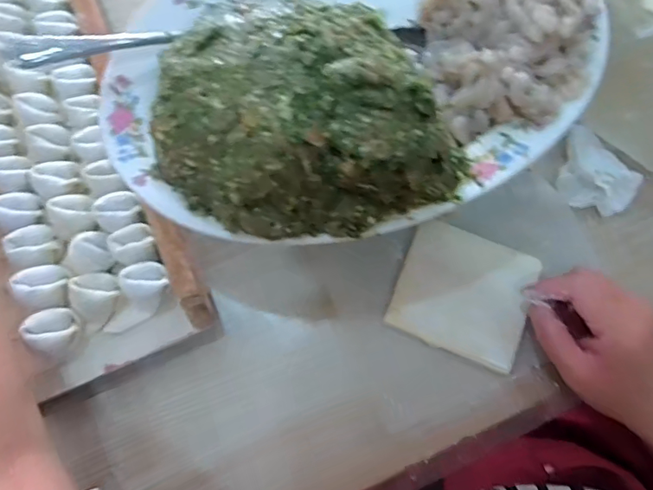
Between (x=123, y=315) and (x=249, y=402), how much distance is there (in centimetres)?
11.3

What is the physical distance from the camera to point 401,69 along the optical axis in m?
0.280

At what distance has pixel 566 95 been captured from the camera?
12.54 inches

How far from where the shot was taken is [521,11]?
0.322 meters

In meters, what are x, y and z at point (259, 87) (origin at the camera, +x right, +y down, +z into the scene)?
(-0.035, -0.083, 0.266)

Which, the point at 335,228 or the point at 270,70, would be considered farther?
the point at 335,228

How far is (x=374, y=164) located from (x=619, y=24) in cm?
21.6

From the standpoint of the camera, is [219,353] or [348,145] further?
[219,353]

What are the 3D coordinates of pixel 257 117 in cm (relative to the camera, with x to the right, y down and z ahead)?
(-3.5, -6.6, 26.2)

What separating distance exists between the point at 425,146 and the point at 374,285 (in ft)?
0.451

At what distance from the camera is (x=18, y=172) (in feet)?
1.299

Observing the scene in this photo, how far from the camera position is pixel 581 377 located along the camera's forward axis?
0.329m

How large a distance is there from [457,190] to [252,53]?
0.468ft

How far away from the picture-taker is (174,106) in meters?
0.295

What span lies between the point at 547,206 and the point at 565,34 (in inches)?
5.54

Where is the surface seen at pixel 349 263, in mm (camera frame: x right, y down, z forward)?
(18, 14, 389)

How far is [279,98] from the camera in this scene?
0.263 m

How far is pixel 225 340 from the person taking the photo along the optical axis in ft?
1.306

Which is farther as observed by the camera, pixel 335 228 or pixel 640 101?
pixel 640 101

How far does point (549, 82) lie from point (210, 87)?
0.704ft

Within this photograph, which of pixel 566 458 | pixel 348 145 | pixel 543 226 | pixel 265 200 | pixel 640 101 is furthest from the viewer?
pixel 566 458

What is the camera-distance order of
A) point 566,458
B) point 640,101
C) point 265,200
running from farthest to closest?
point 566,458
point 640,101
point 265,200

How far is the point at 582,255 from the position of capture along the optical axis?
38.7cm
